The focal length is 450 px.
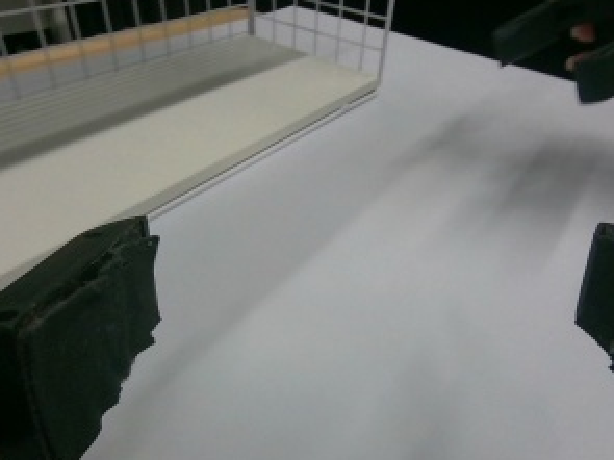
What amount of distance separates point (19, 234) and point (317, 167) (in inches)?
6.76

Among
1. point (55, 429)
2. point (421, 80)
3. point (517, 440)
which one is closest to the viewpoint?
point (55, 429)

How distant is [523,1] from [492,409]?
621mm

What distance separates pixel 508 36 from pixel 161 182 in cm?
23.0

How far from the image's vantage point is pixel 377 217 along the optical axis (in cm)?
26.4

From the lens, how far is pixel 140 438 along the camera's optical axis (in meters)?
0.159

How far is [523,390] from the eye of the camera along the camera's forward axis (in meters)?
0.181

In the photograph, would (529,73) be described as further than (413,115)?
Yes

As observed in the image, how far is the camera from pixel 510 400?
0.178 metres

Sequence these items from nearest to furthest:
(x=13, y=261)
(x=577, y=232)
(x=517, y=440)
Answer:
1. (x=517, y=440)
2. (x=13, y=261)
3. (x=577, y=232)

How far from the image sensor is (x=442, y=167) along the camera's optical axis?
0.314 m

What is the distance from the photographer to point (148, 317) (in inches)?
3.43

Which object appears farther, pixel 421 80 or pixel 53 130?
pixel 421 80

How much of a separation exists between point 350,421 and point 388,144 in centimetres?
21.8

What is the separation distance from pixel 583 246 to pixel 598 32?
13.5cm

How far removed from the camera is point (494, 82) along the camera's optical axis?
44.8 cm

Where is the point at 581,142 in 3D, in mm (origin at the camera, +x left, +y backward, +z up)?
(-226, -360, 72)

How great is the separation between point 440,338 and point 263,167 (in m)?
0.160

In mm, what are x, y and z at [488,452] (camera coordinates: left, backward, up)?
(-66, -161, -81)

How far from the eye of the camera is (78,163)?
0.260 metres

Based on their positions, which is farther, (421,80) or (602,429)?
(421,80)

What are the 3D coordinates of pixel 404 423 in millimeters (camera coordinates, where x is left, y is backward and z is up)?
(-37, -168, -72)

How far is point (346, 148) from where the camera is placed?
1.061ft
